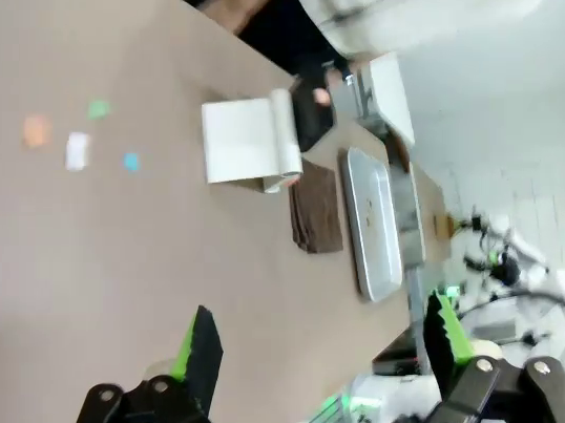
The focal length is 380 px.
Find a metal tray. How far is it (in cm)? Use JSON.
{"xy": [369, 197], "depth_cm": 98.6}
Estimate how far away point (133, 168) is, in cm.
34.4
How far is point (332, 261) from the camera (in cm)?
71.5
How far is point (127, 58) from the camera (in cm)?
34.7
